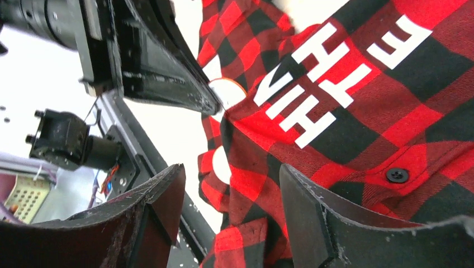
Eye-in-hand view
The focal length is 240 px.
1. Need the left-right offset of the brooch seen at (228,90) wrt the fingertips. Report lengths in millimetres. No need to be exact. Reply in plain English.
Just about 3 millimeters left.
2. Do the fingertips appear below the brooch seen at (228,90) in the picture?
Yes.
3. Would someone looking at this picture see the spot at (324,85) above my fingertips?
Yes.
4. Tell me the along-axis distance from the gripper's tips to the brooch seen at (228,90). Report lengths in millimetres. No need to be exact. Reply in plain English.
78 millimeters in the pointing direction.
